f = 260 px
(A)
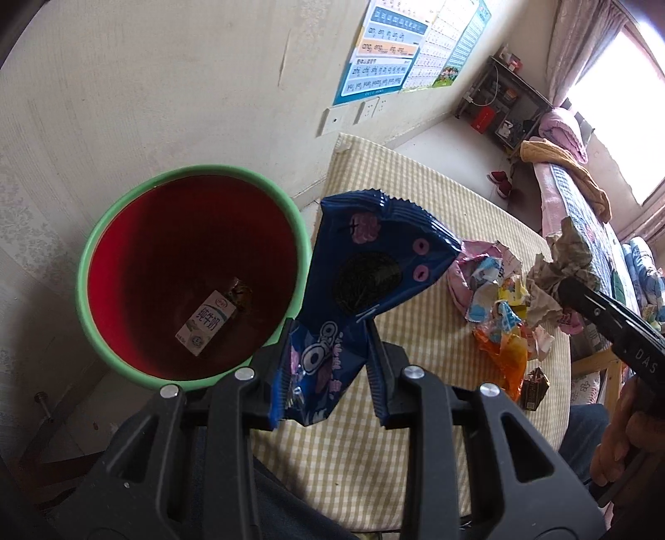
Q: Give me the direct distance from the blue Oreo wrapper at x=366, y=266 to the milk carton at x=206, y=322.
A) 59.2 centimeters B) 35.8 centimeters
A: B
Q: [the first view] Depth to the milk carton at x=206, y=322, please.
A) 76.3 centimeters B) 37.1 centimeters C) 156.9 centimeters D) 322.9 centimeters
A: B
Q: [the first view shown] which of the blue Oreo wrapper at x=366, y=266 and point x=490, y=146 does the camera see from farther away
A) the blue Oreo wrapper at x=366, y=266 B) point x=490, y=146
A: B
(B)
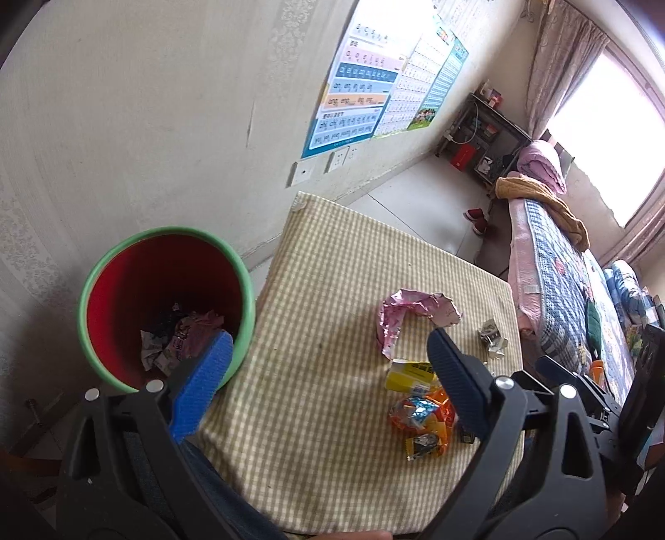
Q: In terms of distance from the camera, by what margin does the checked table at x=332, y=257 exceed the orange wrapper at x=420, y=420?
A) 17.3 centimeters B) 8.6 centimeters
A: A
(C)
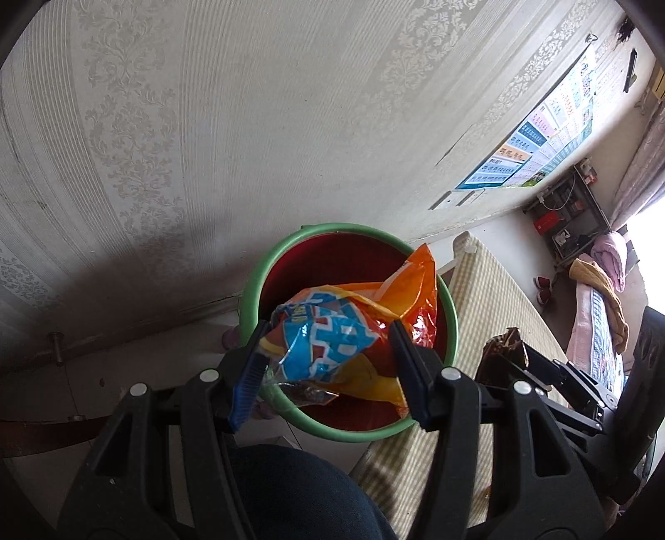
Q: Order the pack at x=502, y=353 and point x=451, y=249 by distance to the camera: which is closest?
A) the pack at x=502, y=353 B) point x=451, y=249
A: A
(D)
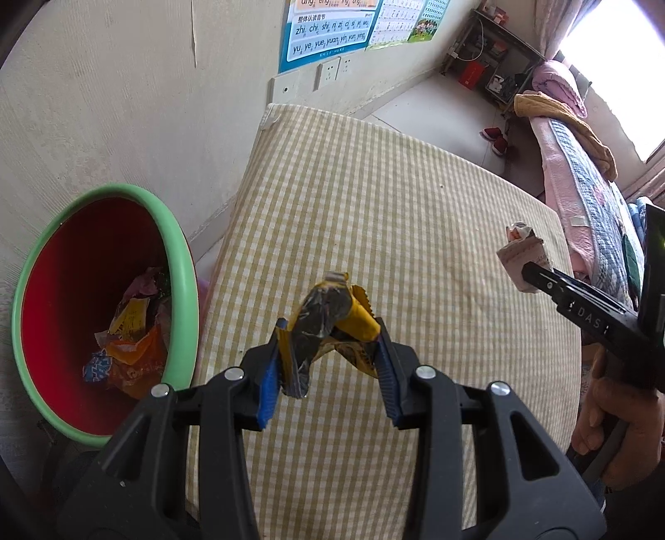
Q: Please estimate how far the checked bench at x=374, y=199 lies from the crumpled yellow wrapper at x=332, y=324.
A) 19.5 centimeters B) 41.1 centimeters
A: A
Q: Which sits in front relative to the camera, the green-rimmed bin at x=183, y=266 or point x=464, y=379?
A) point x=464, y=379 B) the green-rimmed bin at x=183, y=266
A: B
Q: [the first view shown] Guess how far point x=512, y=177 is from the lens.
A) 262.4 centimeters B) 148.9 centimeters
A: B
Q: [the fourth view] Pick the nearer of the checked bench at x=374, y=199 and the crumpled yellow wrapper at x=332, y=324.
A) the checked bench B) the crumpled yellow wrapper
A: B
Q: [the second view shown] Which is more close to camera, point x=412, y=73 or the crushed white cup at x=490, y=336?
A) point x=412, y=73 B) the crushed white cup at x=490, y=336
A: B
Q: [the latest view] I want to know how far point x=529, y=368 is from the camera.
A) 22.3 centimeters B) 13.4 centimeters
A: A
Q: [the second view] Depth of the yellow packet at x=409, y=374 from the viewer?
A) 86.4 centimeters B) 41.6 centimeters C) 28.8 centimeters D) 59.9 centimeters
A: C
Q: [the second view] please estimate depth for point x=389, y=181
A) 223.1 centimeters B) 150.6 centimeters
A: B
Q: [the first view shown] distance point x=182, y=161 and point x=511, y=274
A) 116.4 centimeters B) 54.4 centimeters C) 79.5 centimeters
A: B
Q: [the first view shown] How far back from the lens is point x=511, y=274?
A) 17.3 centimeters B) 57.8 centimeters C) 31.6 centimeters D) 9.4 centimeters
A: C
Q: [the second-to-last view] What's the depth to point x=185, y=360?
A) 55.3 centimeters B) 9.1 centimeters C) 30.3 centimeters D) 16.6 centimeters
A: A
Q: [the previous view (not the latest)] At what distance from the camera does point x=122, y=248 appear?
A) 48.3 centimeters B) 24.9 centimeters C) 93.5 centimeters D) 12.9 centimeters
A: B
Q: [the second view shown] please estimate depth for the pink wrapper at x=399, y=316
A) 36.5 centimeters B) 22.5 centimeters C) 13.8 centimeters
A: A
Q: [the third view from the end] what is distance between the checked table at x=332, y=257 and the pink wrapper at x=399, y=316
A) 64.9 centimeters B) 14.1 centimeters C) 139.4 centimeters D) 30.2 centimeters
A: B
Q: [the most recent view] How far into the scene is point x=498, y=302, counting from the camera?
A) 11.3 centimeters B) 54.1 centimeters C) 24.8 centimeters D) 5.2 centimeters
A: C
